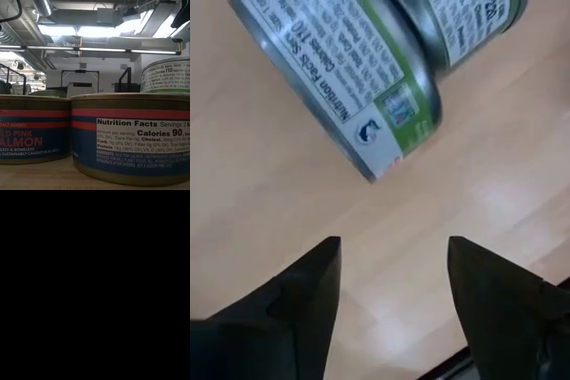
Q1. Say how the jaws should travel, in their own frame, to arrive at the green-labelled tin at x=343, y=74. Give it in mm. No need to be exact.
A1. Left by 13 mm, up by 54 mm and back by 3 mm.

